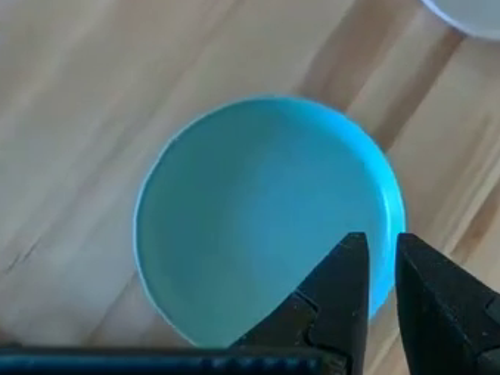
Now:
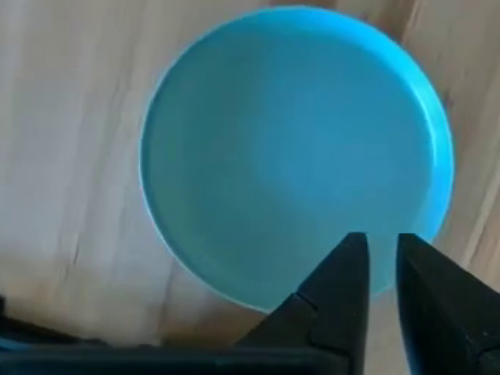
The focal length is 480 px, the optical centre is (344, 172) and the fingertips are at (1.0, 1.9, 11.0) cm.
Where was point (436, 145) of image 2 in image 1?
[388, 242]
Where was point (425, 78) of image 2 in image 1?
[396, 186]
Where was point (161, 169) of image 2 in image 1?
[159, 193]
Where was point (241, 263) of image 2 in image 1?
[195, 297]
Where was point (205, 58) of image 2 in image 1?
[232, 119]
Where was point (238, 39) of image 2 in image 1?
[264, 112]
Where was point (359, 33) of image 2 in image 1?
[357, 139]
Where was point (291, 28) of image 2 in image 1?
[306, 119]
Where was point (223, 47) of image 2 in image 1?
[250, 115]
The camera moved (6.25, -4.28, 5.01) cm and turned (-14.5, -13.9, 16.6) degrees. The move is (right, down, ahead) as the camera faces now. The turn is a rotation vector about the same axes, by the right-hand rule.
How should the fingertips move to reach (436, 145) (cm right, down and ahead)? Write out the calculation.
Match in image 1: (388, 242)
Lens distortion: small
With the camera's turn undone = (388, 242) rotated by (14.5, 13.9, -16.6) degrees = (511, 87)
Parallax in x = 511 − 436 = 75 px
Pixels from centre = 511 − 344 = 167 px
Depth = (focal length × move right − pixels from centre × move ahead) ÷ parallax = (480 × 6.25 − 167 × 5.01) ÷ 75 = (3000 − 836.67) ÷ 75 = 2163.33 ÷ 75 = 28.8 cm
Right of the camera = (x − centre x) × depth ÷ focal length = (436 − 344) × 28.8 ÷ 480 = 5.5 cm
Down from the camera = (y − centre y) × depth ÷ focal length = (145 − 172) × 28.8 ÷ 480 = -1.6 cm
Offset = (right, down, depth) − fingertips = (5.5, -1.6, 28.8) − (1.0, 1.9, 11.0) = (4.5, -3.5, 17.8) cm
Is that point where the fingertips would close? no
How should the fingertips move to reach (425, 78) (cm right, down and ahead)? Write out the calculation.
Match in image 1: (396, 186)
Lens distortion: small
With the camera's turn undone = (396, 186) rotated by (14.5, 13.9, -16.6) degrees = (505, 26)
Parallax in x = 505 − 425 = 80 px
Pixels from centre = 505 − 344 = 161 px
Depth = (focal length × move right − pixels from centre × move ahead) ÷ parallax = (480 × 6.25 − 161 × 5.01) ÷ 80 = (3000 − 806.61) ÷ 80 = 2193.39 ÷ 80 = 27.4 cm
Right of the camera = (x − centre x) × depth ÷ focal length = (425 − 344) × 27.4 ÷ 480 = 4.6 cm
Down from the camera = (y − centre y) × depth ÷ focal length = (78 − 172) × 27.4 ÷ 480 = -5.4 cm
Offset = (right, down, depth) − fingertips = (4.6, -5.4, 27.4) − (1.0, 1.9, 11.0) = (3.6, -7.3, 16.4) cm
Is that point where the fingertips would close? no
